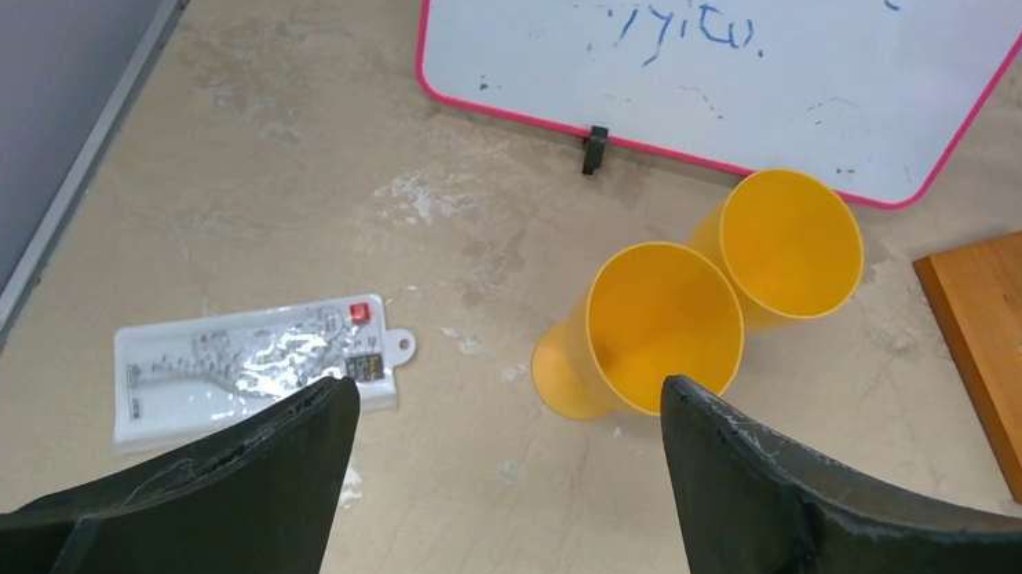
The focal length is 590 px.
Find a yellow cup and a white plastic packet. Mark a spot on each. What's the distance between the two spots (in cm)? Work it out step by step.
Yellow cup: at (652, 328), depth ~ 36.2 cm
White plastic packet: at (205, 369), depth ~ 39.1 cm
Difference in the image plane ~ 29.2 cm
Depth difference = 39.1 - 36.2 = 2.9 cm
Distance = sqrt(difference in the image plane**2 + depth difference**2) = sqrt(29.2**2 + 2.9**2) = 29.3 cm
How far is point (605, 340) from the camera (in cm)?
38.8
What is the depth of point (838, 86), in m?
0.435
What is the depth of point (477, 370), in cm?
42.7
